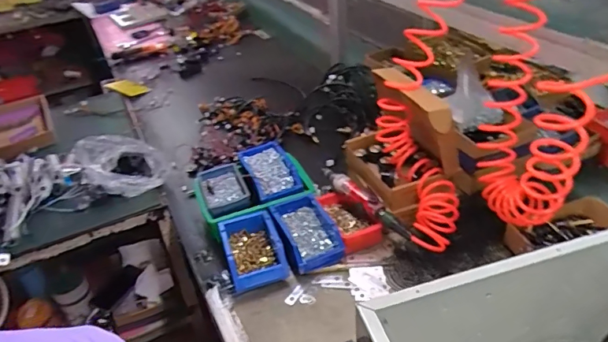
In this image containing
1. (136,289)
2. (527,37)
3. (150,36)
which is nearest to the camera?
(527,37)

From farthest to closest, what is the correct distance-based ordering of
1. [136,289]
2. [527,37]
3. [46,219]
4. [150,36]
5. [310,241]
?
[150,36], [136,289], [46,219], [310,241], [527,37]

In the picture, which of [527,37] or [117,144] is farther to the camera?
[117,144]

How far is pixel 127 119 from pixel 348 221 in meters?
0.88

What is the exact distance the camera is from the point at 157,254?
1.36 meters

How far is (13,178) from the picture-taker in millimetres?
1125

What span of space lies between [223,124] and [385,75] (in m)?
0.59

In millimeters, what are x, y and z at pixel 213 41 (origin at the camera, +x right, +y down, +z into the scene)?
(-404, -581, 2047)

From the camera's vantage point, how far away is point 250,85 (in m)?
1.65

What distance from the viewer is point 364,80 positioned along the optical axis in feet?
4.49

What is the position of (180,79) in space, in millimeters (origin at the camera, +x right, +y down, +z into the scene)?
(-475, -351, 1761)

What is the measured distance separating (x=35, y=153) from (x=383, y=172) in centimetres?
101.1

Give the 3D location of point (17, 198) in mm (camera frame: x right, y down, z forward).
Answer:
(-695, 66, 1110)

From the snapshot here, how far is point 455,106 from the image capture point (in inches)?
43.02

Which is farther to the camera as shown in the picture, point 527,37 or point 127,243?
point 127,243

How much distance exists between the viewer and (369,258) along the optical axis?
92.1 cm

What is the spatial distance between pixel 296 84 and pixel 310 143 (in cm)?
37.6

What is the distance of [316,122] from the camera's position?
1352mm

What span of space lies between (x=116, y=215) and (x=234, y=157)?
0.32m

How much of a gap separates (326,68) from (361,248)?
797 millimetres

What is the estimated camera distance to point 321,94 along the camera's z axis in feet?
4.34

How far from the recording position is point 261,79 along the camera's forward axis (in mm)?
1644

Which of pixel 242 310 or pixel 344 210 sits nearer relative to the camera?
pixel 242 310
